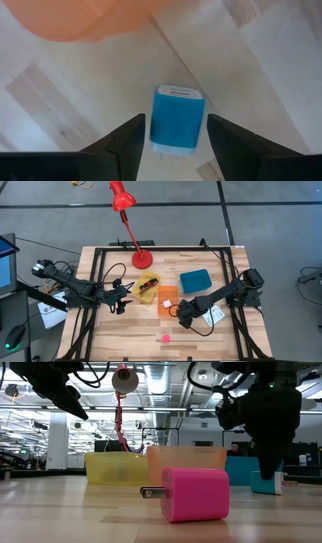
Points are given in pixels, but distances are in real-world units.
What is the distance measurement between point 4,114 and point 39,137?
1.43 inches

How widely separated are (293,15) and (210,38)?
0.182 ft

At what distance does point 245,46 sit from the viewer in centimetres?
11.6

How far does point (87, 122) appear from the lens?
0.140 m

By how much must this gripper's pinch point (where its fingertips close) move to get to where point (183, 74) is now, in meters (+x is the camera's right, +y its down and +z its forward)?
(0.006, -0.031, 0.015)

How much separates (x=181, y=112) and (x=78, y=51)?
3.65 inches

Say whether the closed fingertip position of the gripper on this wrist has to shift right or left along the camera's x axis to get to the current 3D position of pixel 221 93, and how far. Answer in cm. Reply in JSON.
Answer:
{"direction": "right", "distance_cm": 3.5}

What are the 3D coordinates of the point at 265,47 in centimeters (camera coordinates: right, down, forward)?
(7.4, -3.2, 11.5)

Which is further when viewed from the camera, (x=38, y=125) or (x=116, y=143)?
(x=38, y=125)

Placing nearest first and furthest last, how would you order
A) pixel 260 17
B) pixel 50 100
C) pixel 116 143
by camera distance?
pixel 116 143
pixel 260 17
pixel 50 100

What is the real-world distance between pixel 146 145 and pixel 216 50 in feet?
0.319

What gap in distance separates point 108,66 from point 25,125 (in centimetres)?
9.7

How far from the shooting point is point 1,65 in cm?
13.3

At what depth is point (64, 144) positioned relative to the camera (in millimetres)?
147

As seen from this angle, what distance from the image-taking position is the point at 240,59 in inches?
4.67

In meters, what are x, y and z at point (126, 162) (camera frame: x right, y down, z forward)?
(-0.015, 0.030, 0.068)

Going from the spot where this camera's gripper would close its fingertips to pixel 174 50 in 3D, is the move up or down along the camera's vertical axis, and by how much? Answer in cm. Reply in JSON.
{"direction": "up", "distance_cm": 4.9}

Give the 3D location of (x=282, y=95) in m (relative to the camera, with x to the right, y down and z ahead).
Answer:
(0.092, 0.003, 0.123)

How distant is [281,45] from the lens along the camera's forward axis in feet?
0.375

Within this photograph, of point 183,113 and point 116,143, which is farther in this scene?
point 183,113

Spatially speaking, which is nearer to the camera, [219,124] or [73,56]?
[219,124]

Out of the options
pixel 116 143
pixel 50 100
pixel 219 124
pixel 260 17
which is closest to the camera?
pixel 116 143

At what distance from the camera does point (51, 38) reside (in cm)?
12.4

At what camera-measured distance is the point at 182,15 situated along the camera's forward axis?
11.4cm

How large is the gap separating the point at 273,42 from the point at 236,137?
0.083 metres

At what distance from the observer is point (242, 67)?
12.0 centimetres

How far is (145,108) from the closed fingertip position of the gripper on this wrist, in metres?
0.035
